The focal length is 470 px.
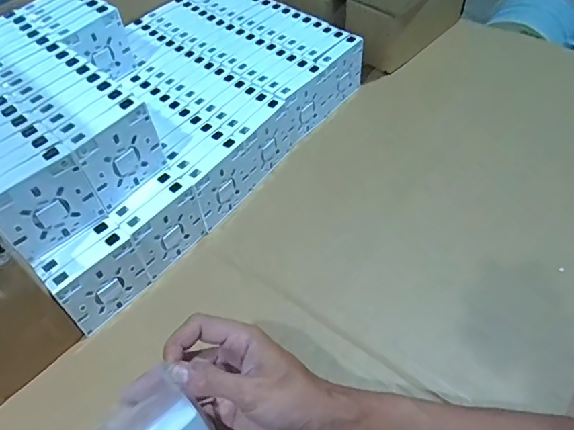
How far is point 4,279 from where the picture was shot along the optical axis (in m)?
0.373

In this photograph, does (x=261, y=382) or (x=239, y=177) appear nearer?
(x=261, y=382)

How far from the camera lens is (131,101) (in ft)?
1.495

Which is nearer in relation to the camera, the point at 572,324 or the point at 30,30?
the point at 572,324

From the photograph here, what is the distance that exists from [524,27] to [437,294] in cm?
140.0

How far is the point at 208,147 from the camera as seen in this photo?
1.792ft

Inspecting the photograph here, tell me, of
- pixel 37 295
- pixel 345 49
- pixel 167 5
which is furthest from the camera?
pixel 167 5

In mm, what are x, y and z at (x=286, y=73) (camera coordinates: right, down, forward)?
(0, -191, 628)

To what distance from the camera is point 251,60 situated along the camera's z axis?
25.70 inches

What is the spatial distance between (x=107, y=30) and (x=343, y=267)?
414mm

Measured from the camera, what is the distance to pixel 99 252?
453mm

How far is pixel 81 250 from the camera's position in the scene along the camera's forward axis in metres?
0.454

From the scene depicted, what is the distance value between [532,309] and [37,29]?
63.9cm

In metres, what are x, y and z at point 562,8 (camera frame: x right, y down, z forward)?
(0.907, -0.680, 1.530)

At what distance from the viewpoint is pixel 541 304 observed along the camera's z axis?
1.590 ft

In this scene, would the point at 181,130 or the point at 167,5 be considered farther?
the point at 167,5

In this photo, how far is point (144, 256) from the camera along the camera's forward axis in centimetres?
50.0

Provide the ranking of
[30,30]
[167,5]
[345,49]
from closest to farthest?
[30,30] → [345,49] → [167,5]

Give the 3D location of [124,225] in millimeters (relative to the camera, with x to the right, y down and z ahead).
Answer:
(-165, 11, 473)

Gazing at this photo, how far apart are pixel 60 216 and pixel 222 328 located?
20.6 cm

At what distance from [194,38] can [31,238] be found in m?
0.393

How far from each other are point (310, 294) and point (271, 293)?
0.138ft

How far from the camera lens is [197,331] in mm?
348
